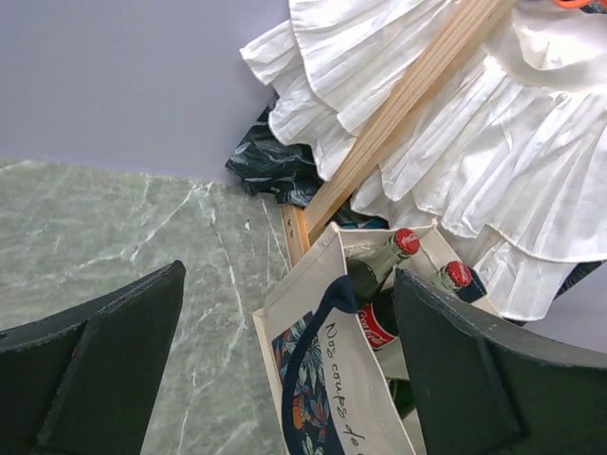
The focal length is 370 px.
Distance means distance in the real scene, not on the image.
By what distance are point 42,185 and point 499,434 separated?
613 mm

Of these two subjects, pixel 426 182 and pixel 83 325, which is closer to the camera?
pixel 83 325

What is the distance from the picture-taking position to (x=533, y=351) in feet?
0.23

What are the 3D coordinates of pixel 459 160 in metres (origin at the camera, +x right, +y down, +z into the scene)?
(0.186, -0.082, 0.437)

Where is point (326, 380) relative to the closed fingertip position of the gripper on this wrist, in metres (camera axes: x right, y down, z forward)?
(0.030, 0.132, 0.218)

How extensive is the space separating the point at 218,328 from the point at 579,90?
0.50 metres

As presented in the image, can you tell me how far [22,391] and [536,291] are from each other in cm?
51.1

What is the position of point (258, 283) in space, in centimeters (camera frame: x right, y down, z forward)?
(-6.9, 8.6, 59.0)

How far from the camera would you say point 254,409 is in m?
0.49

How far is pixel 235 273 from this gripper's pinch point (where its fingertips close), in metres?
0.45

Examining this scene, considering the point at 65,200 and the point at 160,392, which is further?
the point at 65,200

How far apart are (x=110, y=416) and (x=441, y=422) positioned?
85mm

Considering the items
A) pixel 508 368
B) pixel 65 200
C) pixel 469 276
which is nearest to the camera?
pixel 508 368

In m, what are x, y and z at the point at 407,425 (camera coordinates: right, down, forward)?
(0.141, 0.262, 0.493)

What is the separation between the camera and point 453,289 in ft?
1.23

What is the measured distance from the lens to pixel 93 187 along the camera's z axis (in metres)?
0.55

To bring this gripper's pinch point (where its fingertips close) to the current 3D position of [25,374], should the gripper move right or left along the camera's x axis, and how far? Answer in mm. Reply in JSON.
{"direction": "left", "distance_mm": 42}

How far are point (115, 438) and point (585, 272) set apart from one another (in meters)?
0.59

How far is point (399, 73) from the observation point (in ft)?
1.42

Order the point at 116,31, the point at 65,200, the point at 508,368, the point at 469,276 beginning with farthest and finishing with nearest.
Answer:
1. the point at 65,200
2. the point at 116,31
3. the point at 469,276
4. the point at 508,368

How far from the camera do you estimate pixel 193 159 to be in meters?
0.61

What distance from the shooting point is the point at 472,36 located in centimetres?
35.9

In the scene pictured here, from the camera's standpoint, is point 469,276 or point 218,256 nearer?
point 469,276

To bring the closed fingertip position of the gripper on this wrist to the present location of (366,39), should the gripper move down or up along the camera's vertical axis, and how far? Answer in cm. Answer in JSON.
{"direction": "up", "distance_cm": 22.8}

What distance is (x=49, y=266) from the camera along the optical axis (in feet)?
1.53

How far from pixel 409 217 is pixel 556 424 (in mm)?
480

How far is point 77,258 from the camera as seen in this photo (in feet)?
1.60
